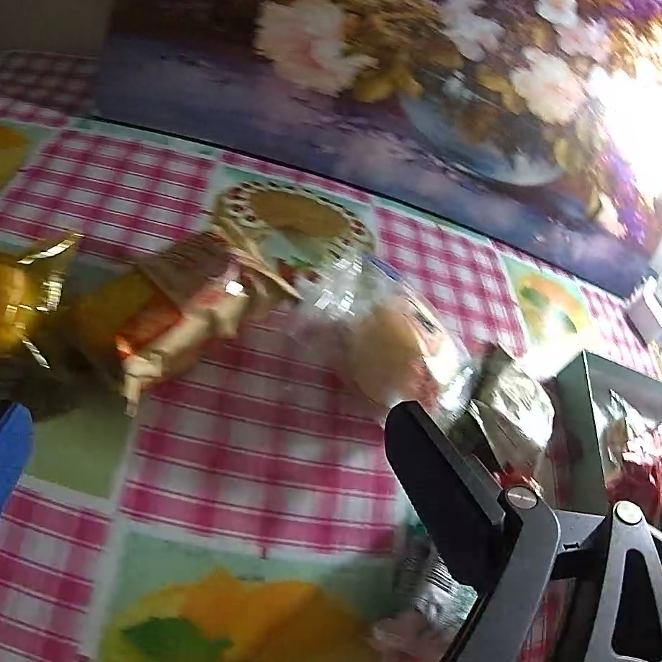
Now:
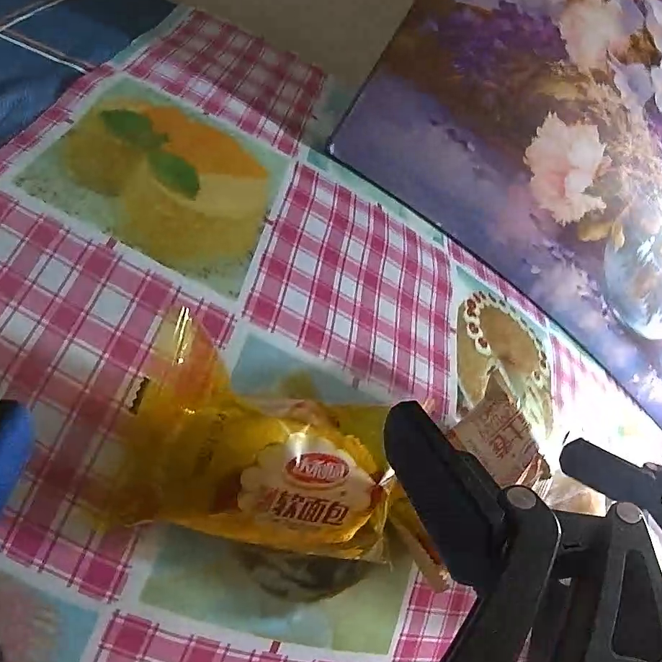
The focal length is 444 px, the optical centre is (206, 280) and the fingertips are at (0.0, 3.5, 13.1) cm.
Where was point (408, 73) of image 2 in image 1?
[131, 29]
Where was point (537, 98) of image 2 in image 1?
out of view
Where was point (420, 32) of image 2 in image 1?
out of view
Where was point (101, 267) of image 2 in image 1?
out of view
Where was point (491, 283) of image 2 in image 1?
[279, 174]
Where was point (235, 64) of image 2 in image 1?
[33, 79]
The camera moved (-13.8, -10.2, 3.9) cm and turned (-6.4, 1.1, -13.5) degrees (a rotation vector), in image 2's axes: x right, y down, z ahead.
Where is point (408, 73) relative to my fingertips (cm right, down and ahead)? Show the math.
In image 1: (131, 29)
Lens distortion: too large to triangulate
Depth by eye ≈ 22.8 cm
Right of the camera ≈ 12.3 cm
Down from the camera ≈ -12.5 cm
From the fingertips = (right, down, depth) - fingertips = (12.3, -12.5, 22.8) - (0.0, 3.5, 13.1) = (12.3, -16.0, 9.7) cm
Between the fingers? no
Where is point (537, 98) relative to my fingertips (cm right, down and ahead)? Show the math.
In image 1: out of view, so can't triangulate
Depth by eye ≈ 20.6 cm
Right of the camera ≈ 21.0 cm
Down from the camera ≈ -11.6 cm
From the fingertips = (right, down, depth) - fingertips = (21.0, -11.6, 20.6) - (0.0, 3.5, 13.1) = (21.0, -15.1, 7.5) cm
Between the fingers? no
